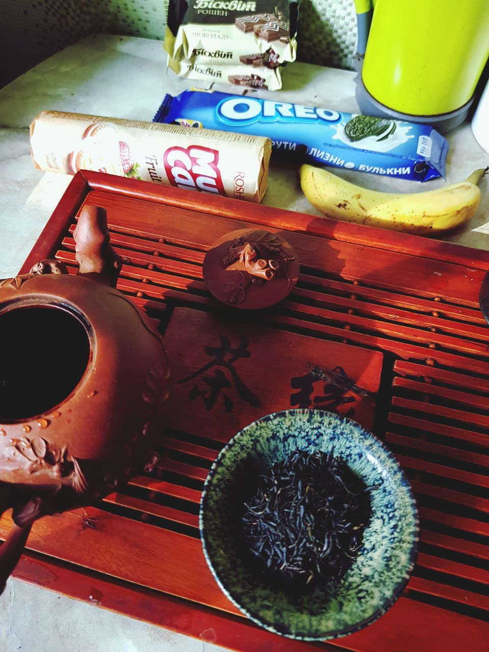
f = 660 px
| the ceramic tea bowl @ [378, 537] compared to the cream colored wrapper @ [152, 154], nearer | ceramic tea bowl |
| the ceramic tea bowl @ [378, 537]–the blue snack wrapper @ [318, 132] distance (millimetres) | 328 |
| the blue snack wrapper @ [318, 132] camera depth (millimetres) | 522 |
| nearest pick (pixel [357, 440], pixel [434, 286]) | pixel [357, 440] |
| point-to-point distance the cream colored wrapper @ [152, 154]–pixel [434, 286] (millimetres) | 227 |
| depth reading for pixel [461, 390] (millimetres) | 387 |
| pixel [236, 62] observed depth (millimetres) | 576 |
| real distance pixel [236, 62] to pixel [357, 440] (millimetres) | 385 |
